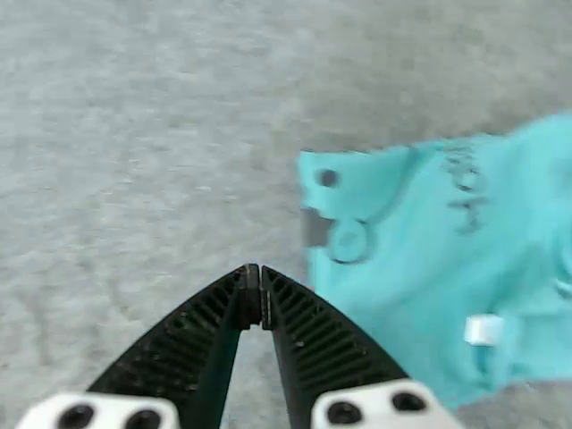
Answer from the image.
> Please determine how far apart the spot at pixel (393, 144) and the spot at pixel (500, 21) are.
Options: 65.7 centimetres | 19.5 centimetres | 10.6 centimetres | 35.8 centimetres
10.6 centimetres
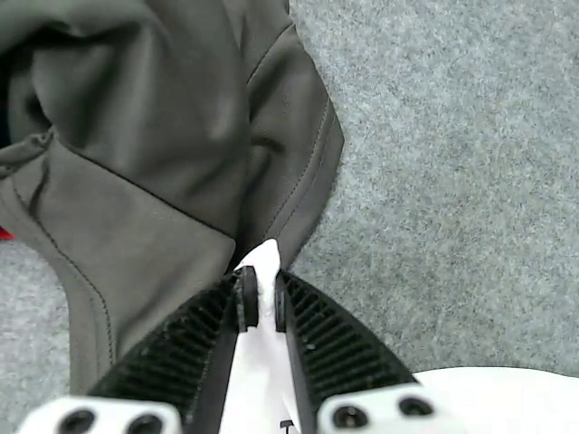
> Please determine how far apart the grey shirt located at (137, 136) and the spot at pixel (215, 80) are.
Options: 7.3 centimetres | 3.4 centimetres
3.4 centimetres
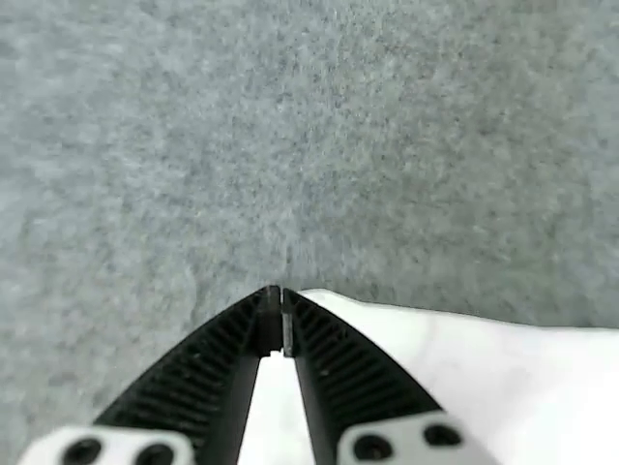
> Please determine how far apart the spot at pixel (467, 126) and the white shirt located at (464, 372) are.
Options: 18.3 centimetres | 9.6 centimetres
9.6 centimetres
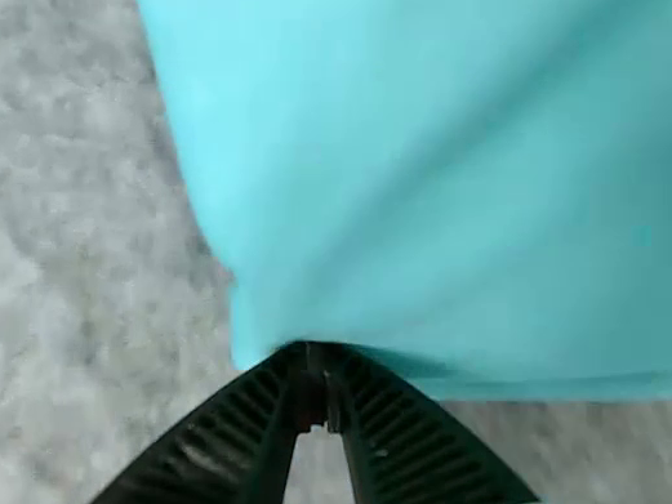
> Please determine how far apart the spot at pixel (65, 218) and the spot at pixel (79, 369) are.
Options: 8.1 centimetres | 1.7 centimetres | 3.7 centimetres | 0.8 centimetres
3.7 centimetres
